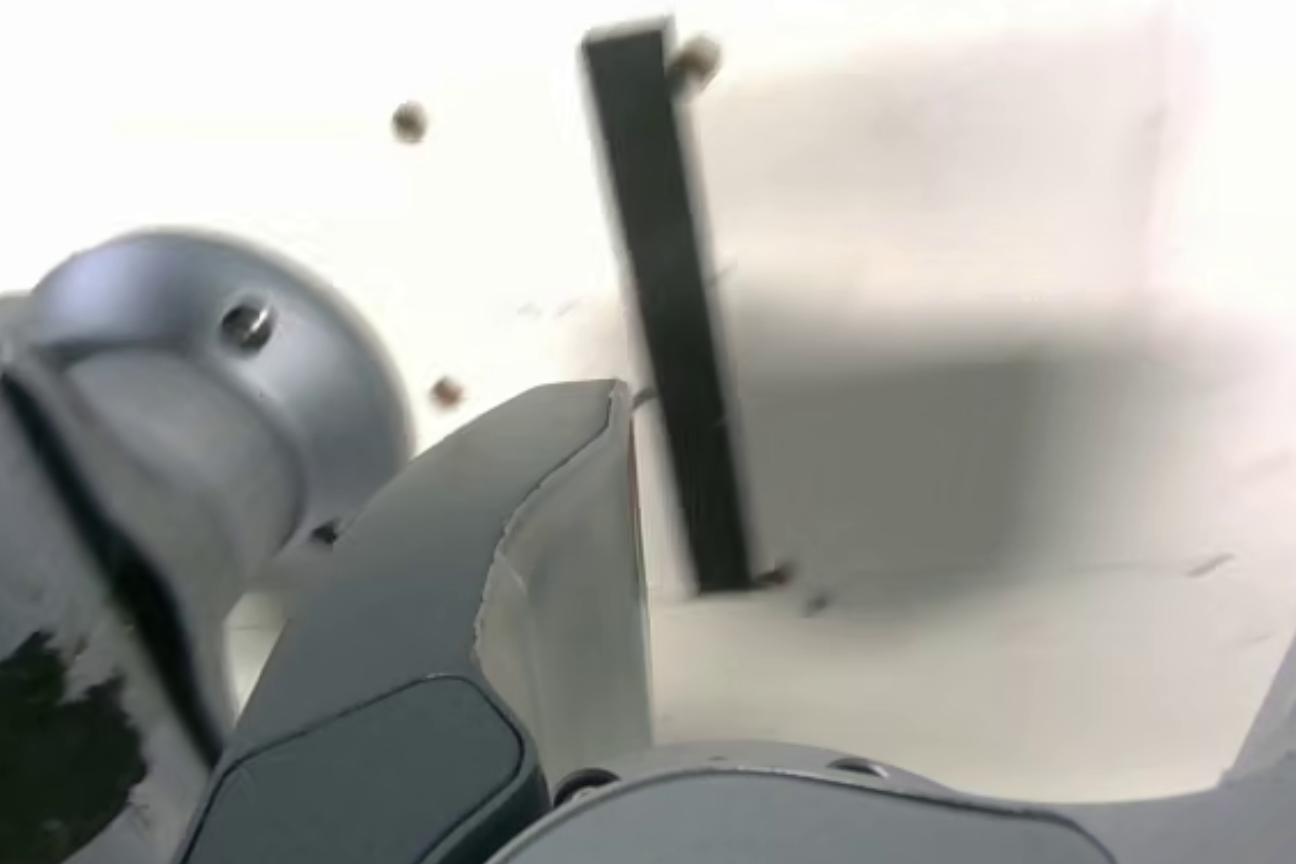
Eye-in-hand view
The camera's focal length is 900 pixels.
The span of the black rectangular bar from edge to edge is 1.7 centimetres.
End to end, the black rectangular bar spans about 14.6 centimetres.
